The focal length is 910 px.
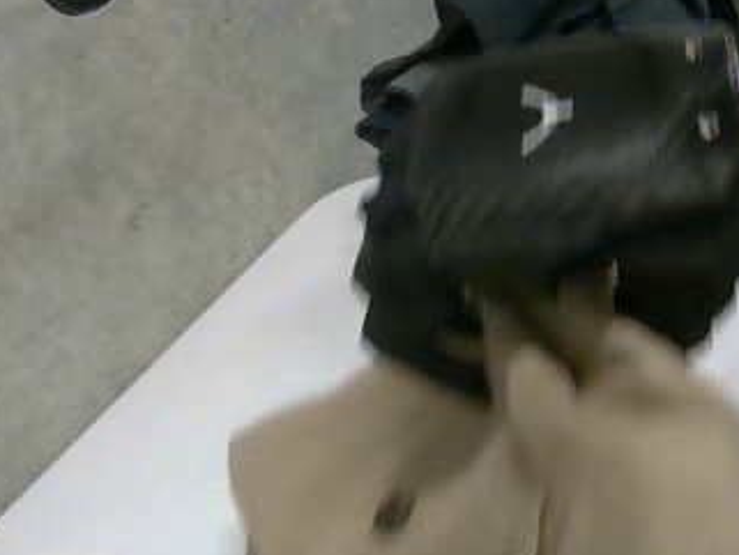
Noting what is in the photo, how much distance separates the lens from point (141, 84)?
82.3 centimetres

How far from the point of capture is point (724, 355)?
42.5cm

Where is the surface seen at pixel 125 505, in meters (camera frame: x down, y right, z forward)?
(0.142, -0.152, 0.590)

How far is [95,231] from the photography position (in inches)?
30.16

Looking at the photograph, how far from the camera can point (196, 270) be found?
0.847 m

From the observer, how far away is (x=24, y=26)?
73.7 centimetres

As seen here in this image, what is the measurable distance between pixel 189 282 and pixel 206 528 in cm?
35.6

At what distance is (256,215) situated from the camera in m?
0.915

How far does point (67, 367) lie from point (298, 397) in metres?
0.232

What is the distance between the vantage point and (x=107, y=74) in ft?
2.610

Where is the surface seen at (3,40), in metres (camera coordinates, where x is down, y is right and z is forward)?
(-0.189, -0.289, 0.721)

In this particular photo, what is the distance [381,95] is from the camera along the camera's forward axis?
67.1cm

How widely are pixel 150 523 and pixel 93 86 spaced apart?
39.9 cm

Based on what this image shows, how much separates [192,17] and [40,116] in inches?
8.28

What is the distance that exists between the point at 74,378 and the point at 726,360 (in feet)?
1.671

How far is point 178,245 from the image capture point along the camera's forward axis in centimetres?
83.4

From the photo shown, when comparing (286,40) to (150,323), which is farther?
(286,40)

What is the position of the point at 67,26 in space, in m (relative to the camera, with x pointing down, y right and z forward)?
(-0.214, -0.255, 0.770)

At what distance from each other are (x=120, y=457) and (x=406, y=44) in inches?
27.69
